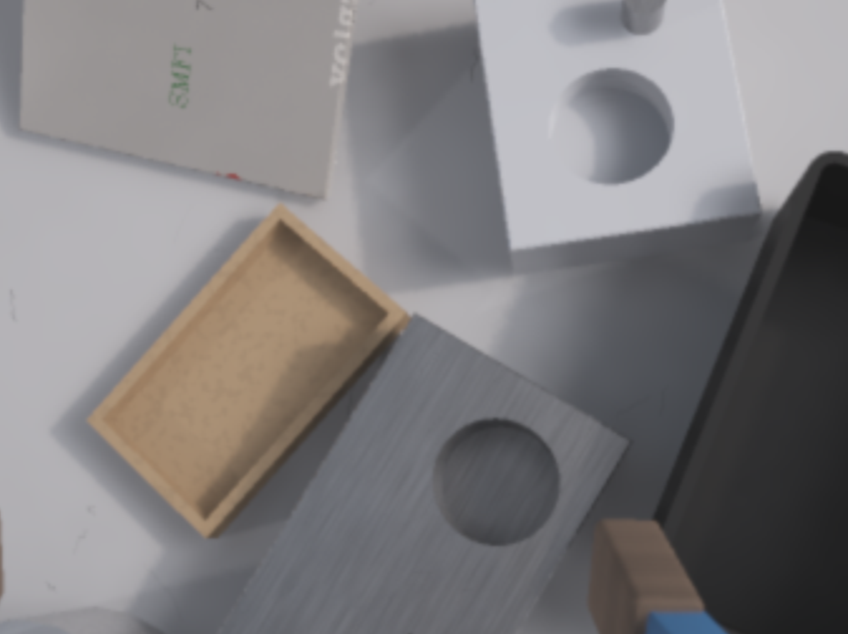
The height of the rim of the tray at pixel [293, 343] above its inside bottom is 8 millimeters.
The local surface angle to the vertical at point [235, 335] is 90 degrees.
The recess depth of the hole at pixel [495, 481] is 25 millimeters.
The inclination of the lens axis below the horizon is 79 degrees.
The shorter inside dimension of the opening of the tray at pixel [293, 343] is 37 millimeters.
